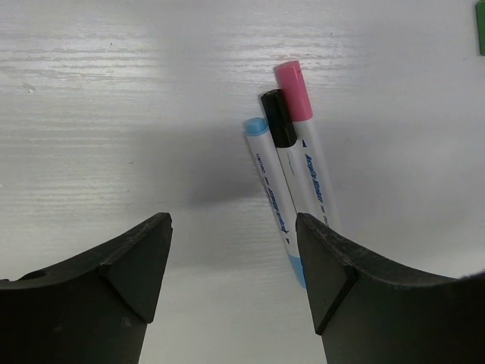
[INFO] left or right from the gripper to the white pen at (258, 136): Right
[INFO] the white pen at (258, 136) ahead of fingertips along the gripper's pointing direction: 40 millimeters
